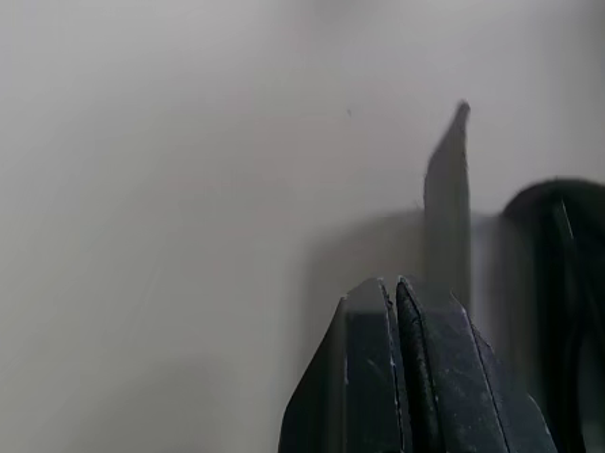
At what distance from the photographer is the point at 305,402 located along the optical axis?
65 millimetres

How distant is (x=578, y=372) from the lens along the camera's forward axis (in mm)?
145

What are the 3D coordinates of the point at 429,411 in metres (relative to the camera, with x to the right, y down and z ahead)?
(0.015, 0.022, 0.060)

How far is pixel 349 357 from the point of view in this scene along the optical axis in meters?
0.067

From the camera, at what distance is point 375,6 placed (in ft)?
0.715

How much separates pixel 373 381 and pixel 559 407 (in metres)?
0.105

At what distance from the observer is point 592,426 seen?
0.454ft

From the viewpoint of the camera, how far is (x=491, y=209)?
0.174 metres

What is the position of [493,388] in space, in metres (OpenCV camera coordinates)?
(0.023, 0.020, 0.063)

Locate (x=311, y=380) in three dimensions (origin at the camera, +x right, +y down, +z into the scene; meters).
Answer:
(0.001, 0.020, 0.068)

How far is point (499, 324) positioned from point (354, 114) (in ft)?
0.281

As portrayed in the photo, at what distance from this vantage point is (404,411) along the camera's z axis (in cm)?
6.2

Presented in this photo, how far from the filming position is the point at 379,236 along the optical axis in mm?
163

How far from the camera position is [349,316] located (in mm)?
75

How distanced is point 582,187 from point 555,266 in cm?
2.5

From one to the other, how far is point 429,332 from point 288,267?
0.284 feet

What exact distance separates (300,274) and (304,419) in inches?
3.59
